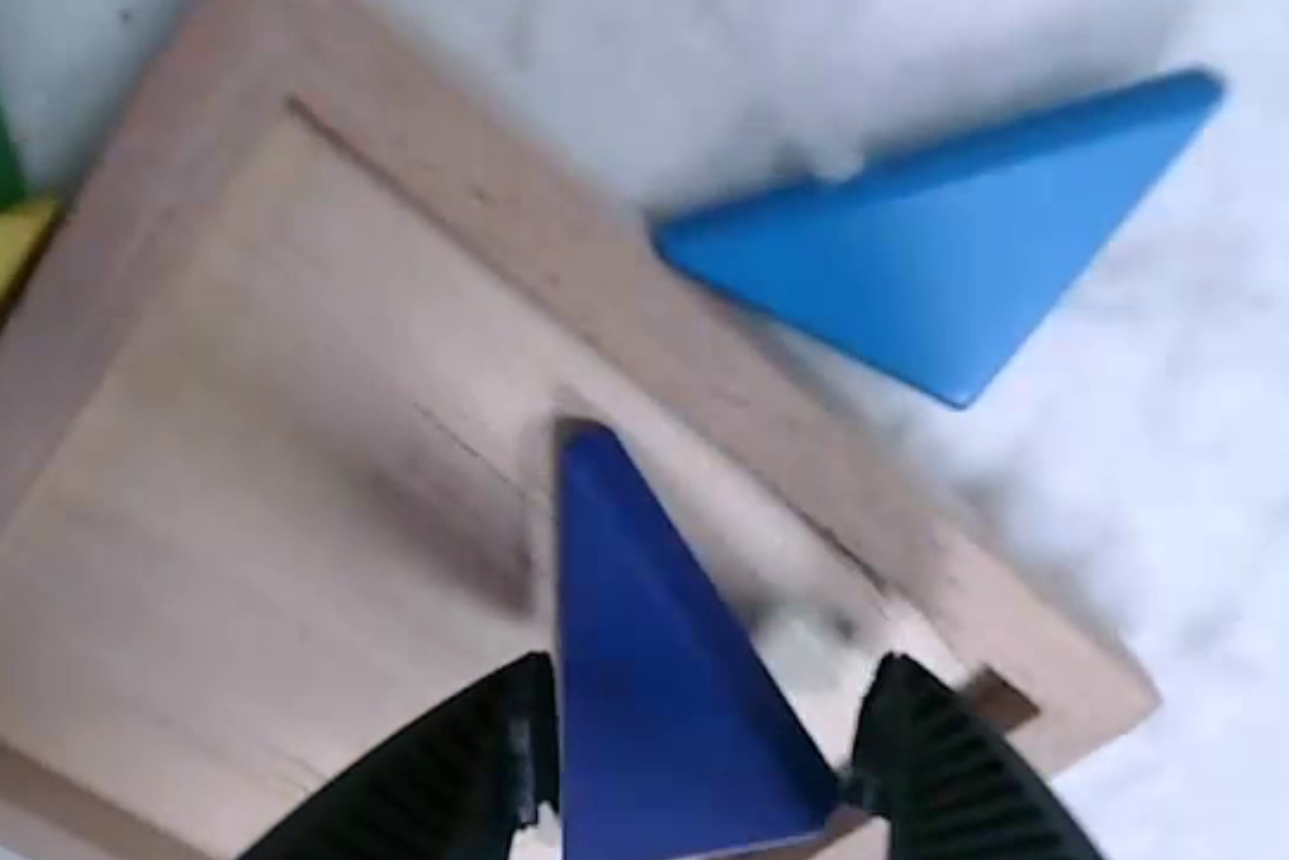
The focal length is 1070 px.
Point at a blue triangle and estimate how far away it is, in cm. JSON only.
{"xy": [925, 261], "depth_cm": 9.4}
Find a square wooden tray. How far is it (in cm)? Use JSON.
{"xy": [226, 520], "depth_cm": 12.4}
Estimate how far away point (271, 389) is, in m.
0.114
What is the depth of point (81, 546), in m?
0.127
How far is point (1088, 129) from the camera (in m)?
0.088
